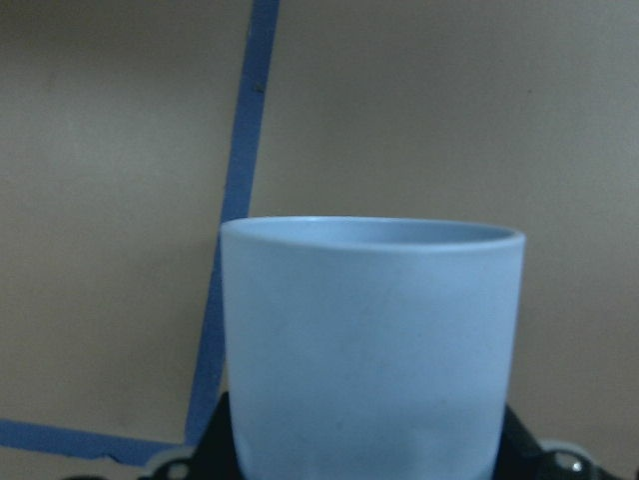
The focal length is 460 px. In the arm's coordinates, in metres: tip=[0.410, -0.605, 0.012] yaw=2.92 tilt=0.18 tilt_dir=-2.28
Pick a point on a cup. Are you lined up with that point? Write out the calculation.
Cup: pixel (369, 327)
Spot straight below the gripper: (356, 408)
Offset right in the image ≈ -0.006 m (measured parallel to the ground, though from here the point appears right of the landing spot)
Offset up in the image ≈ 0.036 m
Image right, in the arm's axes = (cos(yaw), sin(yaw)) = (cos(2.92), sin(2.92)) = (-0.976, 0.220)
Image up, in the arm's axes = (-sin(yaw), cos(yaw)) = (-0.220, -0.976)
Move = offset right × image right + offset up × image up = -0.006 × (-0.976, 0.220) + 0.036 × (-0.220, -0.976) = (-0.002, -0.036) m
New position = tip + move = (0.410, -0.605) + (-0.002, -0.036) = (0.408, -0.641) m
Distance to move = √((-0.002)² + (-0.036)²) = 0.036 m
Lined up (within 0.02 m)? 0.036 ≥ 0.02, so no
